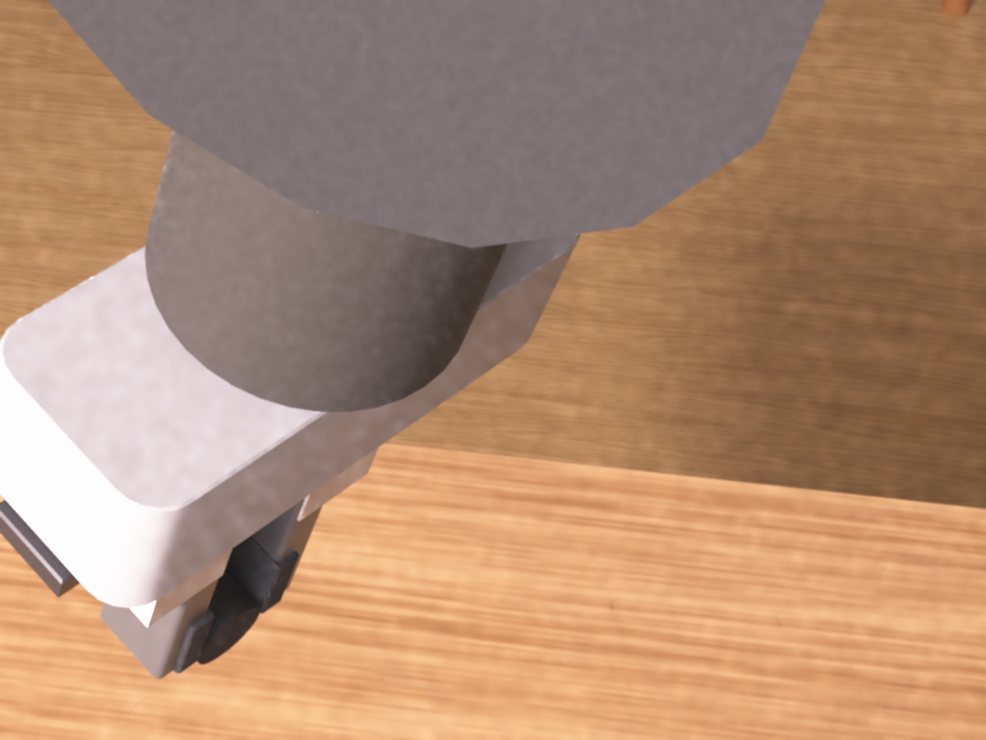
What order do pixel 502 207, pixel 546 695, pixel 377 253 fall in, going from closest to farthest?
pixel 502 207
pixel 377 253
pixel 546 695

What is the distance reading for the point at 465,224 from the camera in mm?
311

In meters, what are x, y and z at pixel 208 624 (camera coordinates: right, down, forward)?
(-0.060, 0.054, 0.501)

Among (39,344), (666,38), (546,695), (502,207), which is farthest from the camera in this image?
(546,695)

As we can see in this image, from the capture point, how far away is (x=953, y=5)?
7.822 feet

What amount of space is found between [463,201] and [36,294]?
1.844 metres

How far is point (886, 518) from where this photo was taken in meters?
0.935

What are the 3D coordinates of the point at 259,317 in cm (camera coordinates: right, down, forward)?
(-3.9, -0.9, 39.2)

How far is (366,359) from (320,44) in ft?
0.357

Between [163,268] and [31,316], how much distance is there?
0.025 m

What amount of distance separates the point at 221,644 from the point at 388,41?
255 millimetres

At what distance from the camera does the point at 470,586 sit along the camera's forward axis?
909mm

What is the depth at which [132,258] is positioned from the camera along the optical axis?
1.383 feet

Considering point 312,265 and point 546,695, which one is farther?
point 546,695

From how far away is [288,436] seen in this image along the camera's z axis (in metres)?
0.410

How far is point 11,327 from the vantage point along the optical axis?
1.334ft

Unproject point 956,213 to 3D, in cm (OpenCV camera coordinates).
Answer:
(42.9, -14.5, 219.1)

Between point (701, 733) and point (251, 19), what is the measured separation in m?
0.602

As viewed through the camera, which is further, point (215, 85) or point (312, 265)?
point (312, 265)

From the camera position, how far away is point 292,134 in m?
0.310

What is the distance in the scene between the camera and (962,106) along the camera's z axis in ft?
7.536

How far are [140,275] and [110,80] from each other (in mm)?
1937

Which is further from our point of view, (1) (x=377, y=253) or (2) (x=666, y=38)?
(1) (x=377, y=253)
